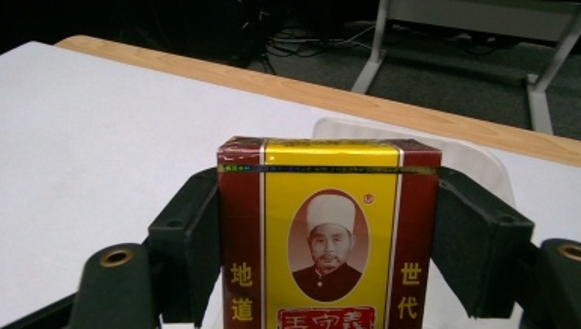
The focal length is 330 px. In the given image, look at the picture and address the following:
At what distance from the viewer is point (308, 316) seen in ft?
0.298

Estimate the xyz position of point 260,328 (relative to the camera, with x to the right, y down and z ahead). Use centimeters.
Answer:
(-0.8, 4.6, 9.2)

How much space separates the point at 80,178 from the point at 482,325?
0.367 meters

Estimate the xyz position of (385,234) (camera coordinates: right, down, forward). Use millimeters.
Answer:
(25, 19, 87)

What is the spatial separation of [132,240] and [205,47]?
1468mm

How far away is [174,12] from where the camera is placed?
144.7 centimetres

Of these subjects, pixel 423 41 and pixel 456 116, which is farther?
pixel 423 41

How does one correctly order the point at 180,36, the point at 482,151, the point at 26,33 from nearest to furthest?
the point at 482,151 < the point at 26,33 < the point at 180,36

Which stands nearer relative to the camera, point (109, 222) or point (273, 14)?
point (109, 222)

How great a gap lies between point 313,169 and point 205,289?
0.038 metres

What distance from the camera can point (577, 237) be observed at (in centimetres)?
27.1

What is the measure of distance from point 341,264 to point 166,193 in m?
0.255

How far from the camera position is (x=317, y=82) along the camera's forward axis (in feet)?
5.125

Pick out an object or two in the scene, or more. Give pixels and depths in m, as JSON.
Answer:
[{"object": "yellow-and-red box", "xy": [328, 248], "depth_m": 0.088}]

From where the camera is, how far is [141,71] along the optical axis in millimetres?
445

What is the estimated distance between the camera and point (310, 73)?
5.321ft

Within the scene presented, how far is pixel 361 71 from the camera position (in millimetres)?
1619

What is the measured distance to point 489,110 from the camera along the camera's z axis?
138.6 cm
